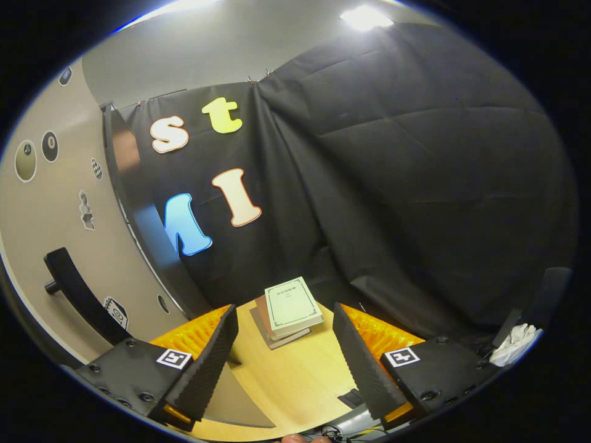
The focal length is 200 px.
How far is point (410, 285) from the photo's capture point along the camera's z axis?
2.472 feet

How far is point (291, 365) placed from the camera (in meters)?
0.477

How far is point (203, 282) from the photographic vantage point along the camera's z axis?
2.723 ft

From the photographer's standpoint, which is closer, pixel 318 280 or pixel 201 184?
pixel 201 184

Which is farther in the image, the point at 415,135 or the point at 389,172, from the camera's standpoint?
the point at 389,172

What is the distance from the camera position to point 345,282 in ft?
3.332

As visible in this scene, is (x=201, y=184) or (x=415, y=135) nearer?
(x=415, y=135)

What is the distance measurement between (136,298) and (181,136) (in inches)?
35.34

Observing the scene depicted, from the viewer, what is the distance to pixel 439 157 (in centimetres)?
52.6

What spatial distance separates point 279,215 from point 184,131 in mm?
711

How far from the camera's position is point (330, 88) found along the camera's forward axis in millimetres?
695

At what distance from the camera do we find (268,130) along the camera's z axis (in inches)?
38.43

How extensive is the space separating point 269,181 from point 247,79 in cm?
85.9

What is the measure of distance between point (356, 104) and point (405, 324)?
1.161m

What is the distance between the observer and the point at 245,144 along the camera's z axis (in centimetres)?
96.1

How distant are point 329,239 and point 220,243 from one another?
527mm

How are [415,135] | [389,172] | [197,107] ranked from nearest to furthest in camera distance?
[415,135] → [389,172] → [197,107]

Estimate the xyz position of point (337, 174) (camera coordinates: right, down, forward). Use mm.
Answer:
(193, -242, 856)

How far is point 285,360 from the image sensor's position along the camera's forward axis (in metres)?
0.502

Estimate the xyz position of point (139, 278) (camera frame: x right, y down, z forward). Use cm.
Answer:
(-26.8, 11.1, 24.7)

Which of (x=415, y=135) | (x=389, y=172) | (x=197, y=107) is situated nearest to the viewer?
(x=415, y=135)

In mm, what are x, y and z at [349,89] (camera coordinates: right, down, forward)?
(243, -647, 647)

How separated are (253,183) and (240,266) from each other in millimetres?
488
